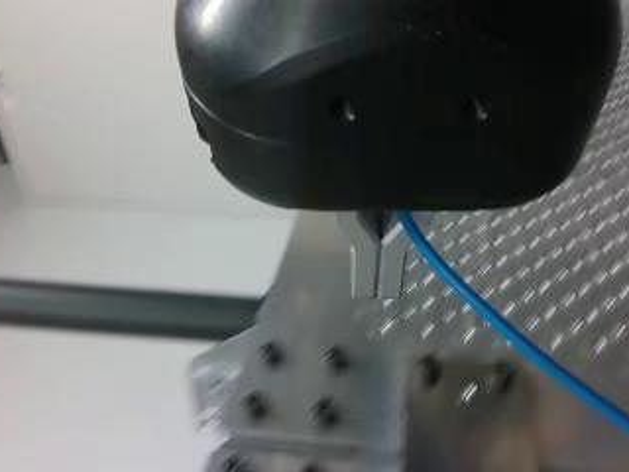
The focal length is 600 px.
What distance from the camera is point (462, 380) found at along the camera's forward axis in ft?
0.833

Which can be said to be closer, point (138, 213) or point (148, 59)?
point (148, 59)

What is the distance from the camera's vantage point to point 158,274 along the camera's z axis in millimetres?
1453

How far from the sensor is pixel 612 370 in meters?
0.262

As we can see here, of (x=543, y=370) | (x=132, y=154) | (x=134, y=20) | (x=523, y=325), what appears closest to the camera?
(x=543, y=370)

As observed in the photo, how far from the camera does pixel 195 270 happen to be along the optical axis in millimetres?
1461

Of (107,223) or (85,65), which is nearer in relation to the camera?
(85,65)

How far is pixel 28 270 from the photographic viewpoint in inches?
58.66

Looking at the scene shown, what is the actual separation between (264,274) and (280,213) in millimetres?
246

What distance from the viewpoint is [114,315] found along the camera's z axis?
351 millimetres

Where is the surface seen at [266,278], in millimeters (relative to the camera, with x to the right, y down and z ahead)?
(-115, 101, 1422)

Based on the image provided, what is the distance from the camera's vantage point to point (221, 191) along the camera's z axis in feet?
5.289

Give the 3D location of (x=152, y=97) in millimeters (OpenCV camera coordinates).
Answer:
(-392, -335, 1474)

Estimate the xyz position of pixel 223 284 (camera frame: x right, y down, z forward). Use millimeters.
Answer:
(-215, 114, 1412)

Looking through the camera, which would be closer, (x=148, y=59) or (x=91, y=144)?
(x=148, y=59)

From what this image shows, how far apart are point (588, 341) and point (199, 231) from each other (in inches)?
54.73

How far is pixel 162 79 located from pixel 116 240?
1.426 feet

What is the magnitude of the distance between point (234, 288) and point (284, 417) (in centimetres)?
116.3

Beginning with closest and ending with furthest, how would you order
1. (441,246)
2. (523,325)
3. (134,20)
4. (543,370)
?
1. (543,370)
2. (523,325)
3. (441,246)
4. (134,20)

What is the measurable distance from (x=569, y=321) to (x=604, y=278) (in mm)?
45

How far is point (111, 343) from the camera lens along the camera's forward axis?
121.2cm

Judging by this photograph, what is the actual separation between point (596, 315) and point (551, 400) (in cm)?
6.5

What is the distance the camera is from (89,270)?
148.0cm
